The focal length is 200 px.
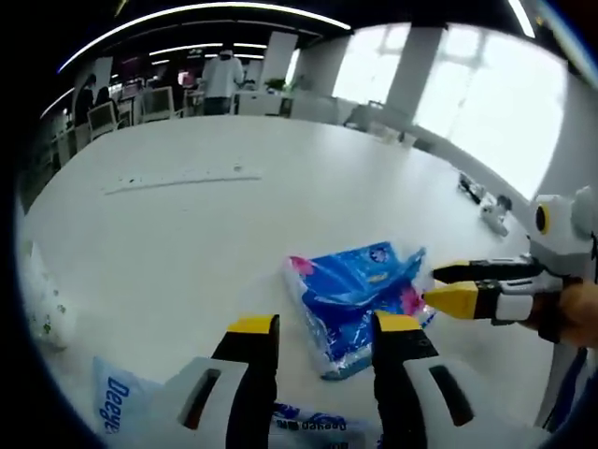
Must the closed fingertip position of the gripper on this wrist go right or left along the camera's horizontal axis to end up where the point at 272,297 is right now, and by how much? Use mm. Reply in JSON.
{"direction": "left", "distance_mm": 35}

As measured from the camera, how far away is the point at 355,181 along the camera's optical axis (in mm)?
378

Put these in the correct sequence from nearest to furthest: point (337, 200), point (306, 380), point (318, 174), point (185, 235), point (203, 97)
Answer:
point (306, 380)
point (185, 235)
point (337, 200)
point (318, 174)
point (203, 97)

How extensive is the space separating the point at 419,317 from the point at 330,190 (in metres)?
0.232

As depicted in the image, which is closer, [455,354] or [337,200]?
[455,354]

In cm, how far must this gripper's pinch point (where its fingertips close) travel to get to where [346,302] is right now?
2.4

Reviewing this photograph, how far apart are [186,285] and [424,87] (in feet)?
9.568

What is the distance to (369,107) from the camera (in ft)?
6.013

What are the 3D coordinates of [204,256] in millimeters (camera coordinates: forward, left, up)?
(164, 107, -26)

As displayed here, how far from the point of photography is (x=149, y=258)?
0.457 feet

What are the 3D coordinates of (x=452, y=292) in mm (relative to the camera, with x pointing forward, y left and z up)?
(118, -101, -47)

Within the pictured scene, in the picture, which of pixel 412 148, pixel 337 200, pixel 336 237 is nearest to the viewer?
pixel 336 237

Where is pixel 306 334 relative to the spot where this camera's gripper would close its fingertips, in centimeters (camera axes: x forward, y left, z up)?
(1.2, 0.6, -2.9)

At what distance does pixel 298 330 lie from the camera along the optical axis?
0.137 meters

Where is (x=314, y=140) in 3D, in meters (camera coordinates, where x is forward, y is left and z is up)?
(0.544, 0.010, 0.261)

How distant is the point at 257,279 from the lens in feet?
0.537

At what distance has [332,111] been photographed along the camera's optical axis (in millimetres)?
1711

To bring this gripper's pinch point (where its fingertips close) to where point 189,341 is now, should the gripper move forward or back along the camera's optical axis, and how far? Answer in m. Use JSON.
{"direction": "back", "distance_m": 0.021}

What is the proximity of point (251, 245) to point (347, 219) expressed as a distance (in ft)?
0.439

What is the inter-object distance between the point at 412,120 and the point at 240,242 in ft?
9.087

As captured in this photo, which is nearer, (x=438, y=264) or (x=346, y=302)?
(x=346, y=302)

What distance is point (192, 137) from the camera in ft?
1.318

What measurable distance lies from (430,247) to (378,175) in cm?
23.9

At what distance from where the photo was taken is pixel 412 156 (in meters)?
0.811

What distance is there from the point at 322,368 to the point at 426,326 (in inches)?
4.53

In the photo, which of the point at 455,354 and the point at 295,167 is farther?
the point at 295,167

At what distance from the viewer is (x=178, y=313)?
0.379ft
